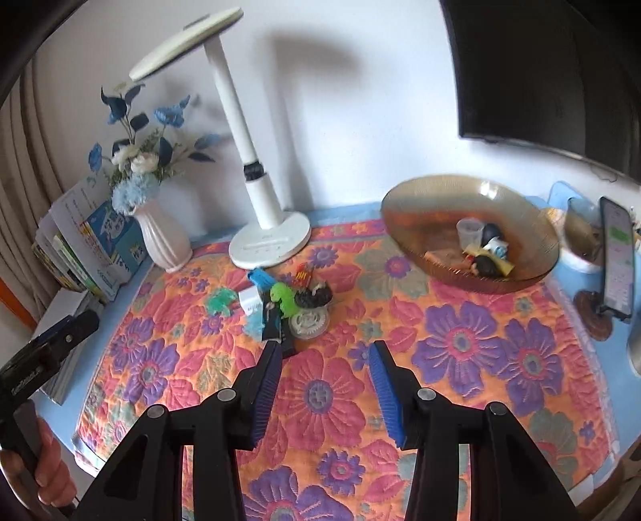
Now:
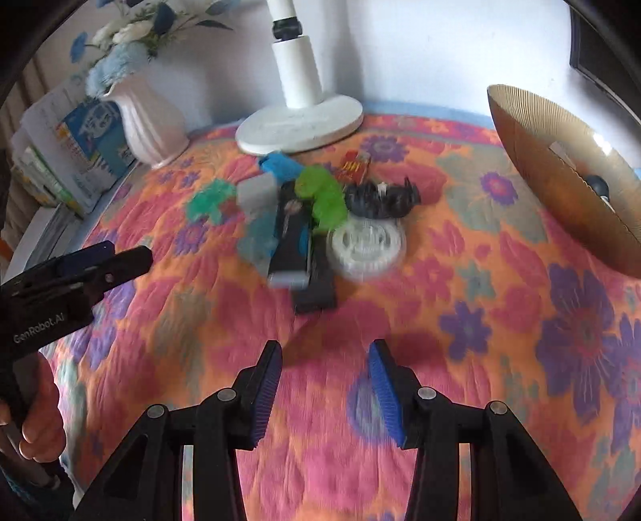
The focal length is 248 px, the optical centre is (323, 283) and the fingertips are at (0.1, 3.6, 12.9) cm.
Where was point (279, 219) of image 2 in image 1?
[264, 313]
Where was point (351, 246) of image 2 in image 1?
[300, 323]
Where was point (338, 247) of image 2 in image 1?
[294, 324]
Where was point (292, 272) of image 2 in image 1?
[273, 339]
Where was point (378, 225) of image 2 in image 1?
[313, 310]
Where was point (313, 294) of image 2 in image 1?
[284, 347]
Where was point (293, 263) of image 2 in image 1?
[273, 334]
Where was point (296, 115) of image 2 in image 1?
[267, 235]
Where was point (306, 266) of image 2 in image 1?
[279, 335]
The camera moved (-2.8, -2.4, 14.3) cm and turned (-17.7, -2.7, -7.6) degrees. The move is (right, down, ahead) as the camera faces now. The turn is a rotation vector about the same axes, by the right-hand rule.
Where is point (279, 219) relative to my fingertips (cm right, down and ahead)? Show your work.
Same point in image 1: (264, 313)
Lens distortion: too large to triangulate
Depth by eye ≈ 14.6 cm
Right of the camera = (x − centre x) × depth ÷ focal length = (279 − 323) × 14.6 ÷ 248 = -2.6 cm
Down from the camera = (y − centre y) × depth ÷ focal length = (219 − 283) × 14.6 ÷ 248 = -3.8 cm
Offset = (right, down, depth) − fingertips = (-2.6, -3.8, 14.6) − (0.1, 3.6, 12.9) = (-2.7, -7.4, 1.7) cm
Would the fingertips close on that exact spot? no
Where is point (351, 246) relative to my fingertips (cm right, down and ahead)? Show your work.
Same point in image 1: (300, 323)
Lens distortion: small
Without the rotation = (300, 323) rotated by (17.7, 2.7, 7.6) degrees = (312, 243)
Parallax in x = 312 − 351 = -39 px
Pixels from centre = 312 − 323 = -11 px
Depth = (focal length × move right − pixels from centre × move ahead) ÷ parallax = (248 × (-2.8) − (-11) × 14.3) ÷ (-39) = (-694.4 − (-157.3)) ÷ (-39) = -537.1 ÷ (-39) = 13.8 cm
Right of the camera = (x − centre x) × depth ÷ focal length = (351 − 323) × 13.8 ÷ 248 = 1.6 cm
Down from the camera = (y − centre y) × depth ÷ focal length = (246 − 283) × 13.8 ÷ 248 = -2.1 cm
Offset = (right, down, depth) − fingertips = (1.6, -2.1, 13.8) − (0.1, 3.6, 12.9) = (1.5, -5.7, 0.9) cm
Would the fingertips close on that exact spot? no
